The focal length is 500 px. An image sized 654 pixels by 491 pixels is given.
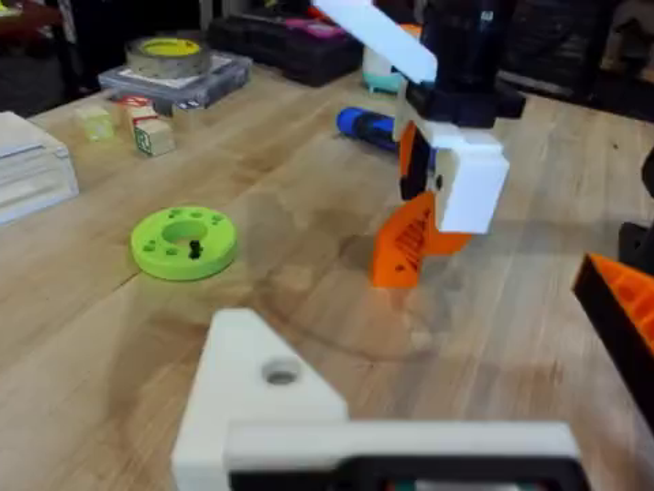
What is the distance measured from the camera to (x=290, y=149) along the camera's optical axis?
0.625m

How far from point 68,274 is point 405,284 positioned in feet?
0.914

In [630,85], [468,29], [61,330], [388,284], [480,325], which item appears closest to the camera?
[468,29]

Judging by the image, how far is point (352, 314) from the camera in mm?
400

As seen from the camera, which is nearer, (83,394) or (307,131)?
(83,394)

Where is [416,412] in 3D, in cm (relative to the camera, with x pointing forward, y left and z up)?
(33.0, -6.0, -11.2)

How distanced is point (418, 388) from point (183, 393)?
6.31 inches

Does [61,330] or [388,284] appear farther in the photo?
[388,284]

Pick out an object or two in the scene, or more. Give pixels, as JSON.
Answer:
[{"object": "bare white holder", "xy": [256, 396]}, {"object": "bright green ring disc", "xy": [183, 242]}]

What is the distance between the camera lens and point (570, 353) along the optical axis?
384 mm

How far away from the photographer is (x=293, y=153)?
0.615 m

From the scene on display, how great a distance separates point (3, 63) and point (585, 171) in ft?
10.865

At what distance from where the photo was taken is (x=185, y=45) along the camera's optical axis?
0.724m

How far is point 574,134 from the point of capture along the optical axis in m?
0.742

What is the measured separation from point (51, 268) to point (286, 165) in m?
0.272

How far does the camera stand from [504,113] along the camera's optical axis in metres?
0.309

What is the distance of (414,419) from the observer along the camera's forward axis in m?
0.326

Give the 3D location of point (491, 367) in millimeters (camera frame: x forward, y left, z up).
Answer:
(367, -123, -91)
